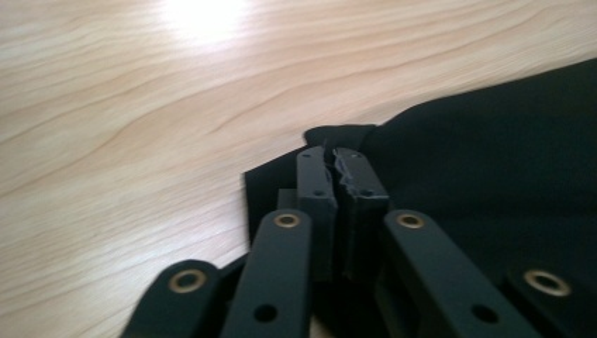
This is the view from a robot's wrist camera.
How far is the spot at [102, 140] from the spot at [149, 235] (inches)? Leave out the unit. 1.8
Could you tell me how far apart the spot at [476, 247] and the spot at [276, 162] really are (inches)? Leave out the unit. 3.4
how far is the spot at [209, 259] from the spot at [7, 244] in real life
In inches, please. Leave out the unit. 2.7
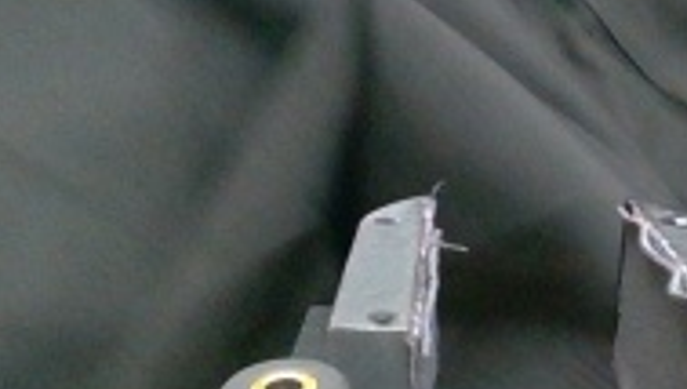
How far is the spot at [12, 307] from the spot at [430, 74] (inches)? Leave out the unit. 4.3
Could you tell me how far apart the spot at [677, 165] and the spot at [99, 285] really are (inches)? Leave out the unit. 6.2
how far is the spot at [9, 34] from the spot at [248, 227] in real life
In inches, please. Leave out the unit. 2.9
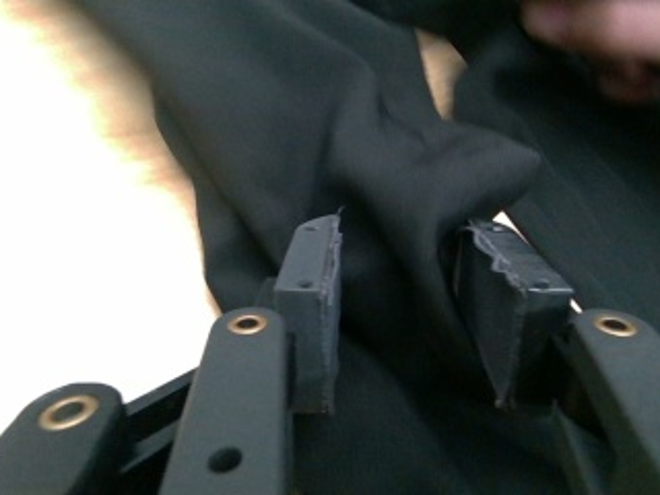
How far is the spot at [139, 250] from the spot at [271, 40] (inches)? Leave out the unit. 2.8
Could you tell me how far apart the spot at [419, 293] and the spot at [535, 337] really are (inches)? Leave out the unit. 1.2
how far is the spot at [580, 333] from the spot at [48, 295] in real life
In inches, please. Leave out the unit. 4.6
